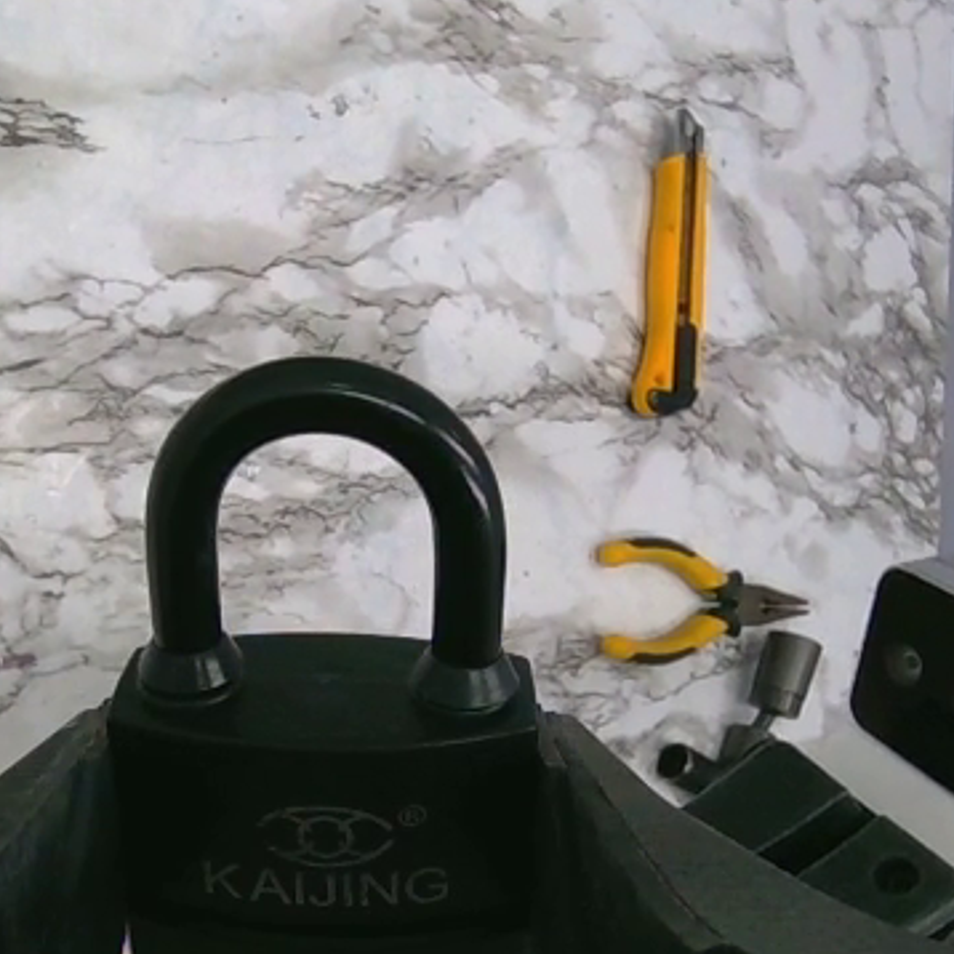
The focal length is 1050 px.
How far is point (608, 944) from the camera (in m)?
0.094
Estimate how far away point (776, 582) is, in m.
0.565
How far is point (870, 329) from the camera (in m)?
0.609
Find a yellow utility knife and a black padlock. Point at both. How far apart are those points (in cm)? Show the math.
Yellow utility knife: pixel (664, 387), depth ≈ 48.3 cm
Black padlock: pixel (331, 792), depth ≈ 12.2 cm
Difference across the image ≈ 18.5 cm
Depth difference = 48.3 − 12.2 = 36.1 cm
Straight-line distance = √(difference across the image² + depth difference²) = √(18.5² + 36.1²) = 40.6 cm
